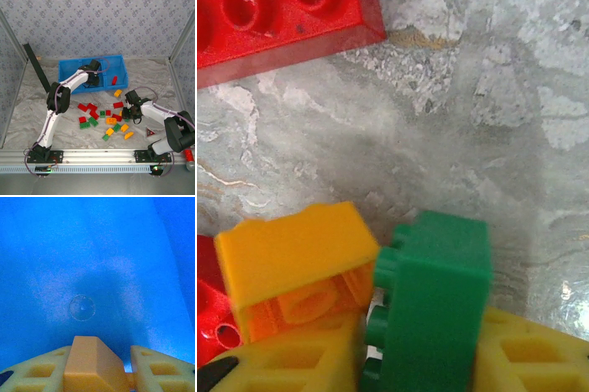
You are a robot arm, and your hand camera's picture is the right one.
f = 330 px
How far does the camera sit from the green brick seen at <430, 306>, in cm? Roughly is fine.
7 centimeters
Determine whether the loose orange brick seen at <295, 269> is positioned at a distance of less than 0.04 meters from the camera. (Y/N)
N
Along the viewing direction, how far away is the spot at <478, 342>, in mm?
68 millimeters
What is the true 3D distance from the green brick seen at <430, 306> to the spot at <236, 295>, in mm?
39 millimeters
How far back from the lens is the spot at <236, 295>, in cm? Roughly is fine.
7 centimeters
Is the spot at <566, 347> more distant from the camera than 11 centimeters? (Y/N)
N
